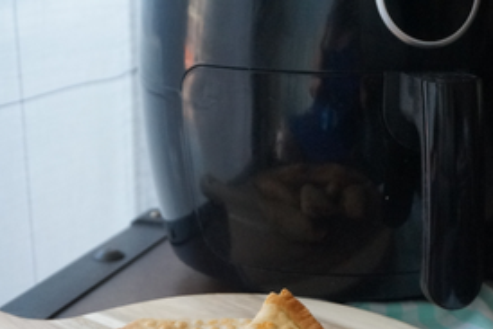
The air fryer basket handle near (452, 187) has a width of 35 mm.
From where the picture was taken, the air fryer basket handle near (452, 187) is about 684 mm away.
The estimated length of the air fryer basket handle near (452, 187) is 139 mm.
